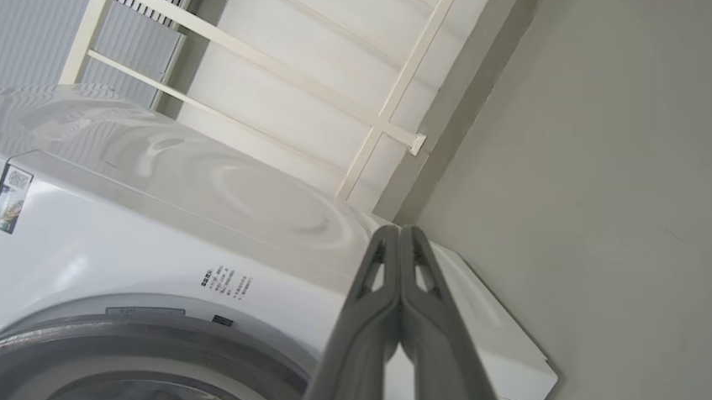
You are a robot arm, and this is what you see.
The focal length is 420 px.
less depth (the spot at (673, 108) vs the spot at (338, 146)) ... the spot at (673, 108)
less depth (the spot at (657, 241) vs the spot at (594, 151)) ... the spot at (657, 241)
less depth (the spot at (18, 207) vs the spot at (345, 42)) ... the spot at (18, 207)
the spot at (18, 207) distance from the spot at (657, 241) ... 68.8 cm
depth at the spot at (459, 241) ... 94.1 cm
range the spot at (459, 241) to the spot at (594, 151) ... 36.8 cm
true distance the spot at (345, 42) to the spot at (338, 146) ... 29.7 cm
